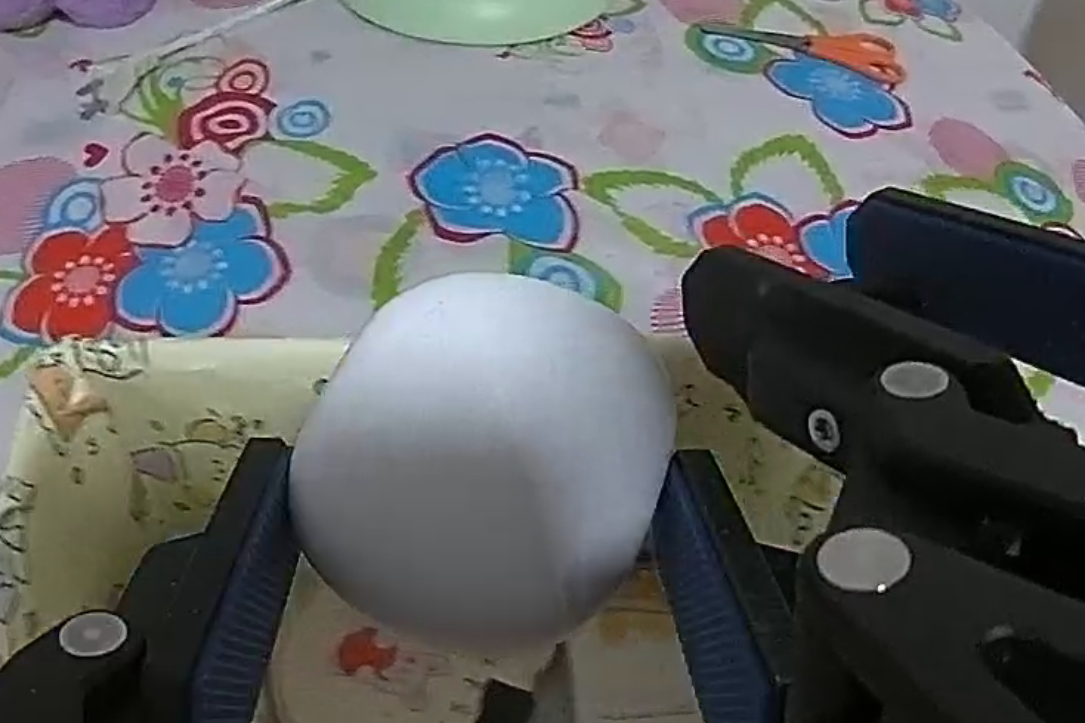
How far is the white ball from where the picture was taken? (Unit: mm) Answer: approx. 106 mm
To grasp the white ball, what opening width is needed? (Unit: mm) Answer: approx. 44 mm
